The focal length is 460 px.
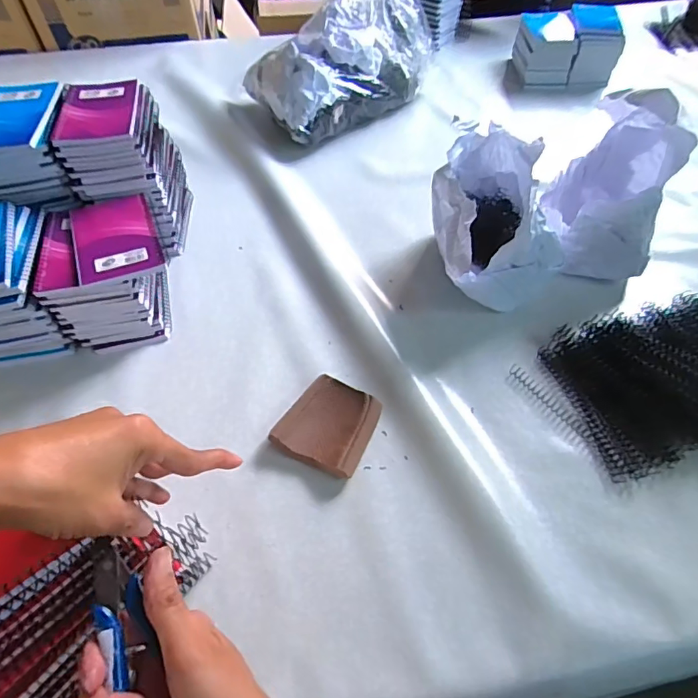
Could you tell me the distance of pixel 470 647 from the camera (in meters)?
0.356

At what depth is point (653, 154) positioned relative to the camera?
2.024ft

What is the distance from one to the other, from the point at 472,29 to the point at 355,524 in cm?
112.3

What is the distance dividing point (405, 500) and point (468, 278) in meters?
0.233

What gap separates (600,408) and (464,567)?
21.8cm

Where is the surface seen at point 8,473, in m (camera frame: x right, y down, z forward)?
(-0.147, 0.054, 0.199)

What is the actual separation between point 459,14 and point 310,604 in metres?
1.204

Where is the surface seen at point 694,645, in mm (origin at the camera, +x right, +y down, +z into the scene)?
(270, 232, 362)

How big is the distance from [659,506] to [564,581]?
0.123m

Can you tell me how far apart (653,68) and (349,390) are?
1390 millimetres

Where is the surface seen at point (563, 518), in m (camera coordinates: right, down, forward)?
(0.191, 0.151, 0.412)

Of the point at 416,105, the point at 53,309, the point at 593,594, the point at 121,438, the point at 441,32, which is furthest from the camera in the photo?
the point at 441,32

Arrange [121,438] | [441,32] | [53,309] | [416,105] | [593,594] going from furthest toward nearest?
[441,32] → [416,105] → [53,309] → [593,594] → [121,438]

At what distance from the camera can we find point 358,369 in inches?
20.31

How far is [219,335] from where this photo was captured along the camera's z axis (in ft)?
1.820

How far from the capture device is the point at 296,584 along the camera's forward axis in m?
0.383

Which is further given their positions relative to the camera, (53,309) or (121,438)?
(53,309)

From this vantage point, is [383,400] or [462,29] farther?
[462,29]

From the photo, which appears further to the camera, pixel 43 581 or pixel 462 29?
pixel 462 29

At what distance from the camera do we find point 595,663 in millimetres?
354

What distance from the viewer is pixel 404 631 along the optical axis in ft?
1.179

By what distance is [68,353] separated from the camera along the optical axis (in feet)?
1.753

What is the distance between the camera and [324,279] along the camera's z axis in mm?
592
